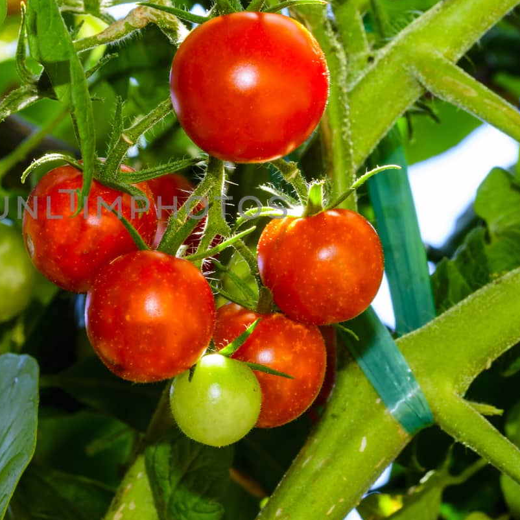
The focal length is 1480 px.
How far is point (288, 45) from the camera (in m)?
0.257
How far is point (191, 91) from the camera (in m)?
0.256
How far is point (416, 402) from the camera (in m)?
0.308
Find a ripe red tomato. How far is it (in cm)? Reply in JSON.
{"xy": [249, 85], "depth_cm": 25.3}
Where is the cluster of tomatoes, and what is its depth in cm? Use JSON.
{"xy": [172, 292], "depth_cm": 26.5}
